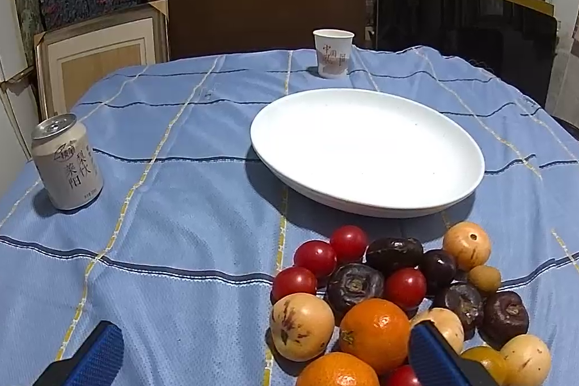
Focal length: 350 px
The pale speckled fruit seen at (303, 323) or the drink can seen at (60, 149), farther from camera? The drink can.
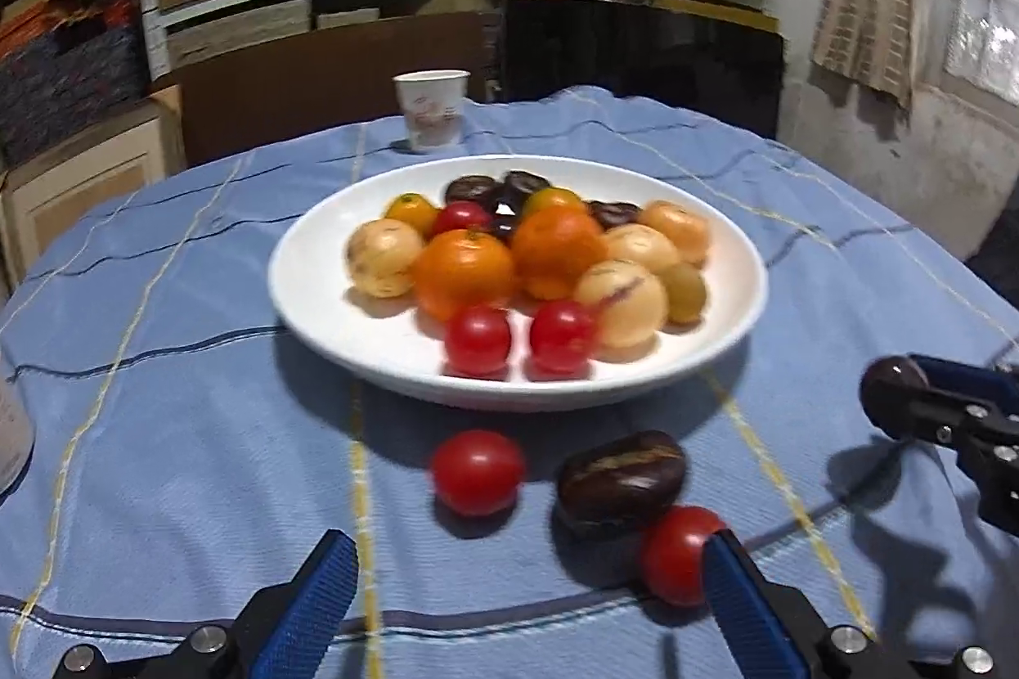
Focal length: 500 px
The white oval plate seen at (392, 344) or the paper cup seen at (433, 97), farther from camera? The paper cup.
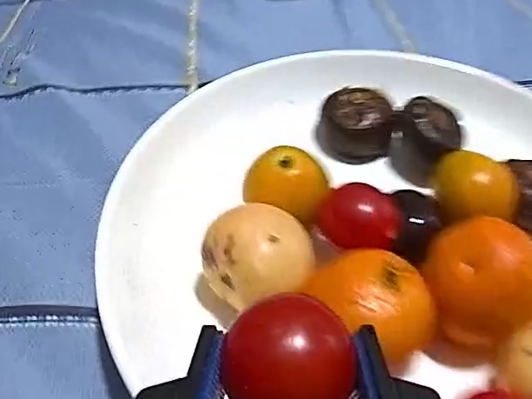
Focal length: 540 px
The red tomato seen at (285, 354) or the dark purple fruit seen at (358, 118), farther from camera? The dark purple fruit.
